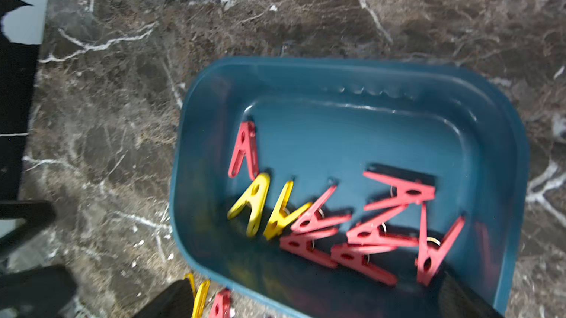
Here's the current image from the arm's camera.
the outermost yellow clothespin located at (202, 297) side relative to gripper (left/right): left
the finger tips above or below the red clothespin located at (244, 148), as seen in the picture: below
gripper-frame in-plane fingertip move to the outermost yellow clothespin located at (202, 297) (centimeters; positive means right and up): -12.6, -17.6
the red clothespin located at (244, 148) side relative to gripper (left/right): left
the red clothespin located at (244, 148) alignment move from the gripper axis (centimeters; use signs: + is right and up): -7.1, -2.5
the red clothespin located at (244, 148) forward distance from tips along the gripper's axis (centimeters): 16.2
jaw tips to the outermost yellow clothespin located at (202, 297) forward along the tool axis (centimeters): 11.7
